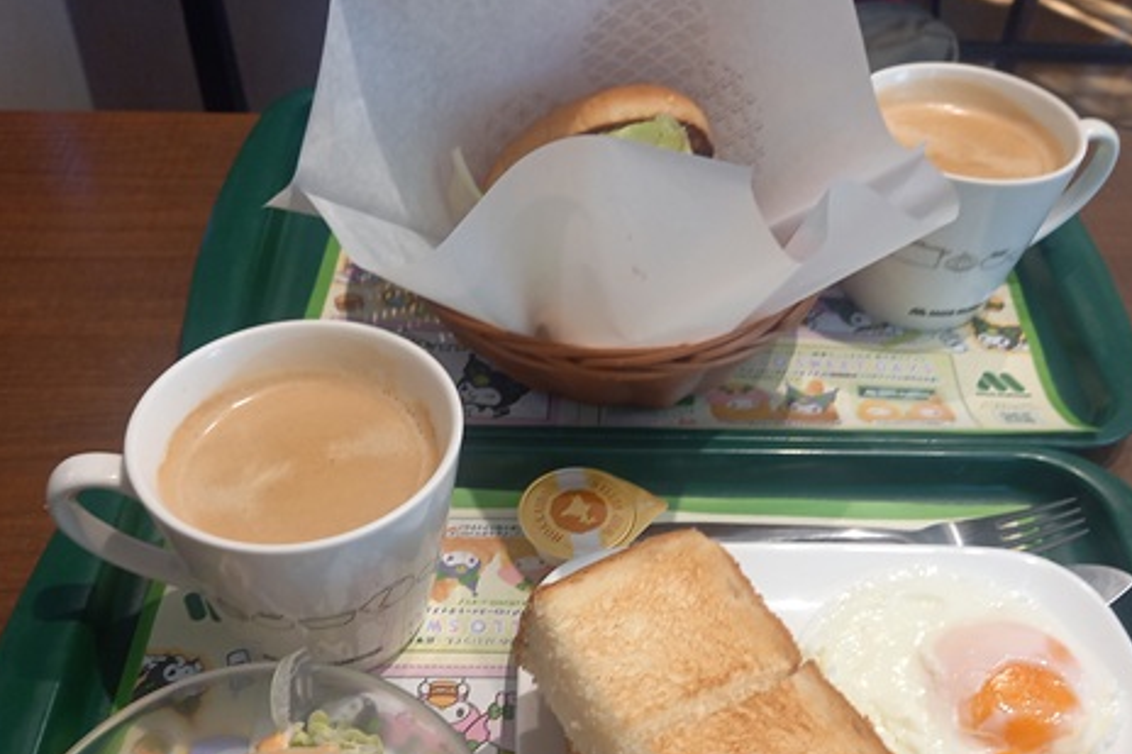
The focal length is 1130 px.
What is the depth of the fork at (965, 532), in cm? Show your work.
Edges: (649, 532), (1084, 504)
True size ≈ 15.0 cm
Apparent size = √((1084 - 649)² + (532 - 504)²) = 436 px
Depth = focal length · true size / apparent size = 1130 · 15.0 / 436 = 38.9 cm
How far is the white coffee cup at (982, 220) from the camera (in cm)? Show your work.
Edges: (843, 286), (1118, 135)
True size ≈ 13.4 cm
Apparent size = √((1118 - 843)² + (286 - 135)²) = 314 px
Depth = focal length · true size / apparent size = 1130 · 13.4 / 314 = 48.2 cm
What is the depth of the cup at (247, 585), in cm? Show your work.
Edges: (46, 493), (453, 493)
True size ≈ 12.4 cm
Apparent size = 453 - 46 = 407 px
Depth = focal length · true size / apparent size = 1130 · 12.4 / 407 = 34.4 cm
